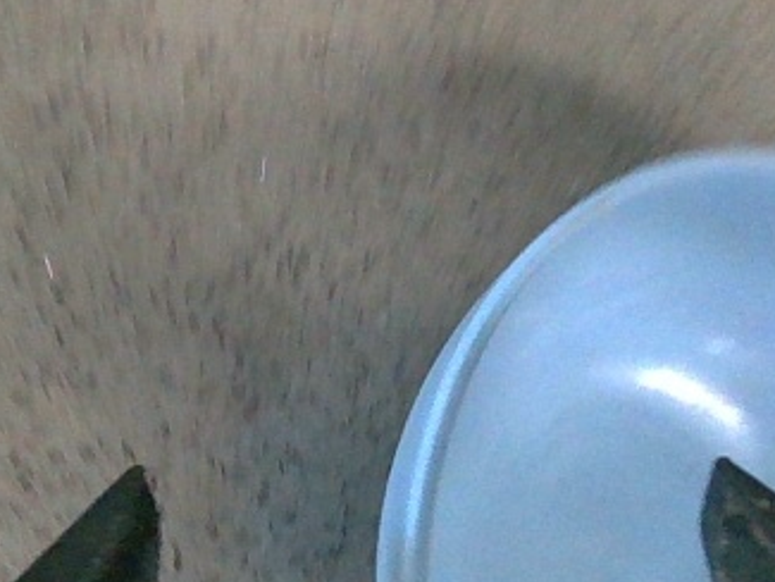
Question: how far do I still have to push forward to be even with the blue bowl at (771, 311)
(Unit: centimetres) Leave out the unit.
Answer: 8.9

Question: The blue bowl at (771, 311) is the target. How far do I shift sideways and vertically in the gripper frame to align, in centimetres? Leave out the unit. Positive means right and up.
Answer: (8.2, -3.0)

